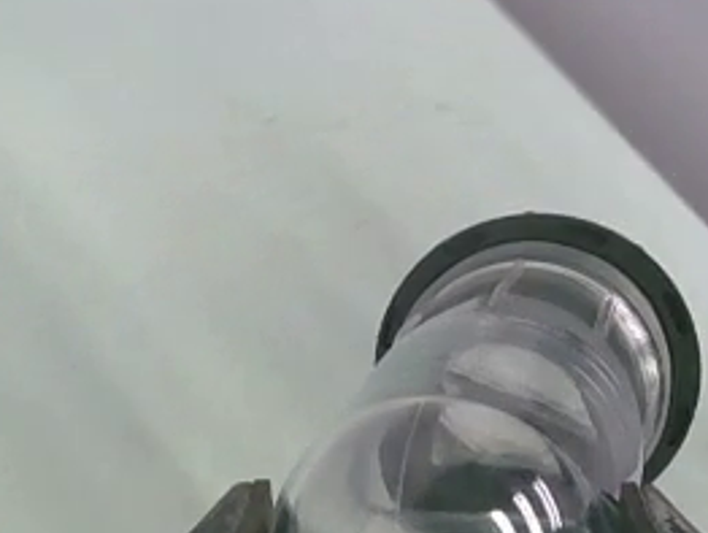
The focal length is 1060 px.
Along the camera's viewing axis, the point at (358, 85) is 698 millimeters out.
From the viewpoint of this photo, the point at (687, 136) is 881 millimeters away.
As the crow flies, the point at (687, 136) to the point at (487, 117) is 228 millimeters.
